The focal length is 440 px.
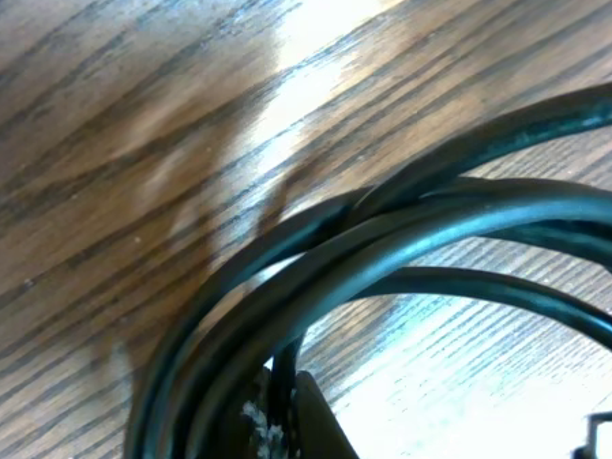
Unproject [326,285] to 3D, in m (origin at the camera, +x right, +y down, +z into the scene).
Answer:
(0.003, 0.009, 0.069)

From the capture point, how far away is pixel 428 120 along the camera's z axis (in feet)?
0.327

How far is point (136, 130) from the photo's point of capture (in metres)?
0.079

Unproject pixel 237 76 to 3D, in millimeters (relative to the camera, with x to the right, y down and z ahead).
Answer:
(-13, -28, 82)

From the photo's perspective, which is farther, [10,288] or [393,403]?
[393,403]

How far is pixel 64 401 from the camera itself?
0.305 ft

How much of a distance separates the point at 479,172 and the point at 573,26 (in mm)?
39

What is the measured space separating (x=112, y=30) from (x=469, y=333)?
0.116 metres

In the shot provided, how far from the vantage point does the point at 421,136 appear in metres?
0.100

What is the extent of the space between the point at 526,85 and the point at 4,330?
125 millimetres

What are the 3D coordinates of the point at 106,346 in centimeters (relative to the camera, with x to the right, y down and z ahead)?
(-4.2, 2.5, 9.2)

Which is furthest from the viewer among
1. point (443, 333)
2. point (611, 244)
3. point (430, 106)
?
point (443, 333)

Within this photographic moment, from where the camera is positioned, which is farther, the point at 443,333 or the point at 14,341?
the point at 443,333

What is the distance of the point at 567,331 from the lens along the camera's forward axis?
145mm

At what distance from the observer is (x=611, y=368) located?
0.529 ft

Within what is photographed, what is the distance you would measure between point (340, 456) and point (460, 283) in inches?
2.08

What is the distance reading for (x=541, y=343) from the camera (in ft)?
0.469

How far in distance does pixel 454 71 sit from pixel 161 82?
2.43 inches

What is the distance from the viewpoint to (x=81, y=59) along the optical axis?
0.072 metres

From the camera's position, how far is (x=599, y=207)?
0.231 ft

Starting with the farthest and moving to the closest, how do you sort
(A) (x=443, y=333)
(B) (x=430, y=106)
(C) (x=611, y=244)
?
(A) (x=443, y=333)
(B) (x=430, y=106)
(C) (x=611, y=244)

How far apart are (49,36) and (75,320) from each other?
5.3cm

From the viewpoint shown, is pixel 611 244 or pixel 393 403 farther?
pixel 393 403
